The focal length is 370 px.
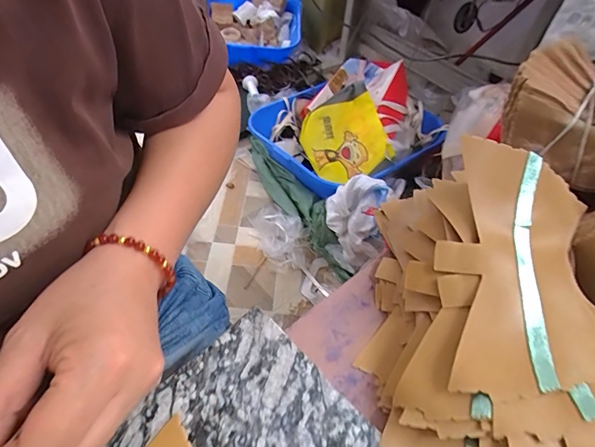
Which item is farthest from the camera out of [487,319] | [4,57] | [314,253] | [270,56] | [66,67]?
[270,56]

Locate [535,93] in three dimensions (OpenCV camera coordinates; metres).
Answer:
(0.216, -0.118, 0.336)

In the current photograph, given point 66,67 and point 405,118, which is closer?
point 66,67

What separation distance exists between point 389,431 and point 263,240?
96.7cm

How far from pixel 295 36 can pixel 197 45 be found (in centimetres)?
165.9

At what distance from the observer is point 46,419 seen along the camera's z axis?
14.7cm

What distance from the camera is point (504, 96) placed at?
917 mm

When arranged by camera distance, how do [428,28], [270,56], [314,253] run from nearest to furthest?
[314,253] < [428,28] < [270,56]

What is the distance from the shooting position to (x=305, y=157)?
132.6cm

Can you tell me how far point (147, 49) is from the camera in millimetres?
230

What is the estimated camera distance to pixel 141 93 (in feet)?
0.814

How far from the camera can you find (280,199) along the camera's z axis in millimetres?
1265

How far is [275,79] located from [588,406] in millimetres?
1675

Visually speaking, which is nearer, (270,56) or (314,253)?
(314,253)

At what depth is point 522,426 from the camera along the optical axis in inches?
7.66

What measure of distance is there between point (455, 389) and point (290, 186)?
1.097 m

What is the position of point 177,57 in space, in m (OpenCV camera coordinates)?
(-0.082, -0.114, 0.254)

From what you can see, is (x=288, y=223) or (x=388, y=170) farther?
(x=388, y=170)

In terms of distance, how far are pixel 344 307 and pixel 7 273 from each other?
0.218m

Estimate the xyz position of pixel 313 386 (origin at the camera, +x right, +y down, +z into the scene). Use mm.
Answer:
(10, 106, 242)

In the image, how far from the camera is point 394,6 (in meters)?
1.623

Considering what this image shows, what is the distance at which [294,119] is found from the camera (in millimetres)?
1364

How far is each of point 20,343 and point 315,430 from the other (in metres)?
0.166
